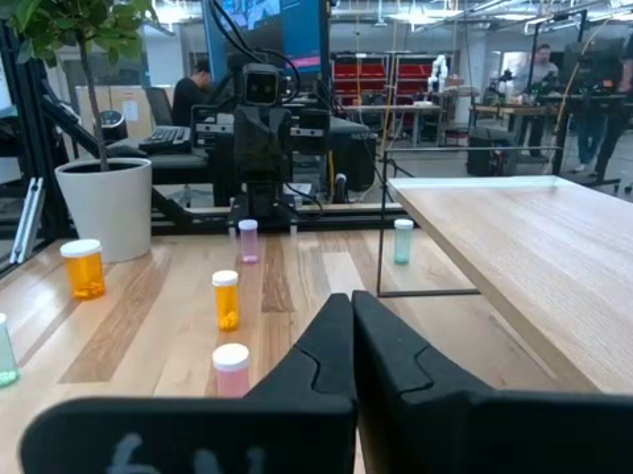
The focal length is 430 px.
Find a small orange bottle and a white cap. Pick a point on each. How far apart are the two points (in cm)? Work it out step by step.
Small orange bottle: at (81, 250), depth ≈ 50.8 cm
White cap: at (230, 356), depth ≈ 30.9 cm
Gap across the image ≈ 22.5 cm
Depth gap = 50.8 − 30.9 = 19.9 cm
Straight-line distance = √(gap across the image² + depth gap²) = √(22.5² + 19.9²) = 30.0 cm
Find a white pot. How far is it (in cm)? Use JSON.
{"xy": [107, 196], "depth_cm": 59.4}
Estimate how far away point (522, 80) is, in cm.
435.8
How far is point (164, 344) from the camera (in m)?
0.435
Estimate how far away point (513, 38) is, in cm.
427.2
